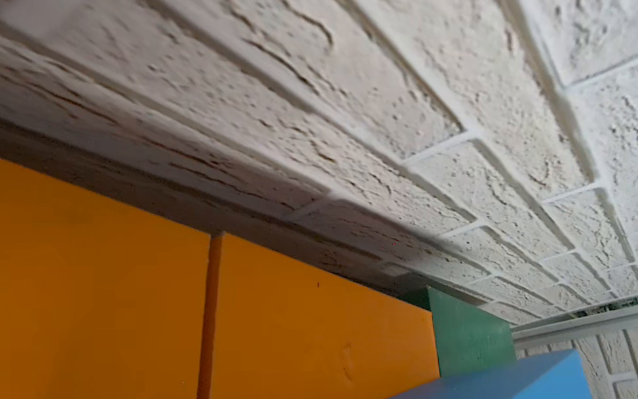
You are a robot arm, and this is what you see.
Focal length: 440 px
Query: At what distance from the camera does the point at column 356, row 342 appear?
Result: around 0.306 meters
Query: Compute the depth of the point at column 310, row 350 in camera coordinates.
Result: around 0.272 meters
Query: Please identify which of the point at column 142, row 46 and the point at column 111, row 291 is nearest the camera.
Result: the point at column 142, row 46
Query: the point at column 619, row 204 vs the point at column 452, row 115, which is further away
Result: the point at column 619, row 204
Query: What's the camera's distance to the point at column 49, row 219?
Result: around 0.188 meters
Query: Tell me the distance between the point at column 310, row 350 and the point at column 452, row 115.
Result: around 0.155 meters
